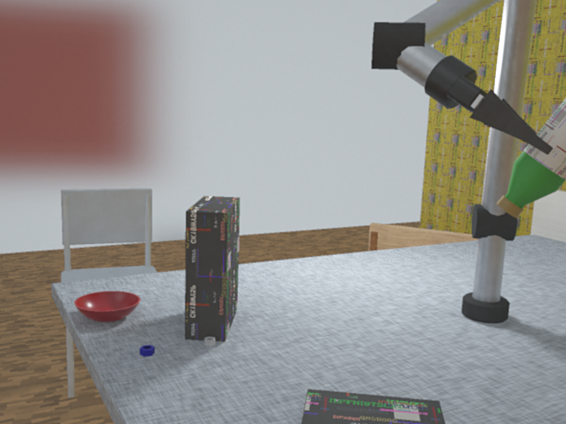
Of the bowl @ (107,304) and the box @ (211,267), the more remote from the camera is the bowl.
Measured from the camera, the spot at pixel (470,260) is 154.2 cm away.
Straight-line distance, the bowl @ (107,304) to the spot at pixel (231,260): 25.9 cm.
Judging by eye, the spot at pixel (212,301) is 95.2 cm from the camera.
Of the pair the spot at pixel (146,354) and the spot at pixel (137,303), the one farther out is the spot at pixel (137,303).
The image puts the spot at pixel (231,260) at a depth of 100.0 cm.
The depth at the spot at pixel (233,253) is 101.7 cm.
